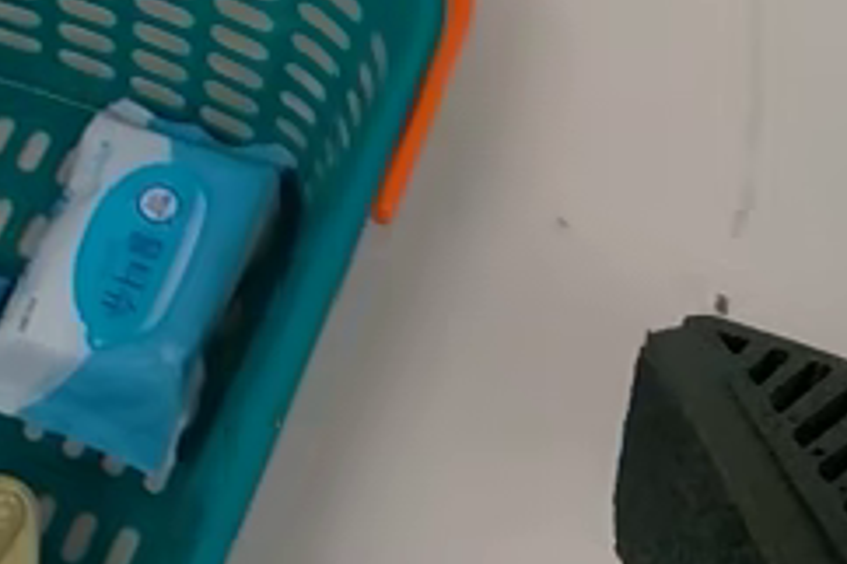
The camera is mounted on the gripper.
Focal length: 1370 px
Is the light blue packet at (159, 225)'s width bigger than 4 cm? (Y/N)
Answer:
Y
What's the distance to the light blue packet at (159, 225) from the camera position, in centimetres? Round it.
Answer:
Depth: 54 cm.
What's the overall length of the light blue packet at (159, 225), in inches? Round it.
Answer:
About 5 in, I think.
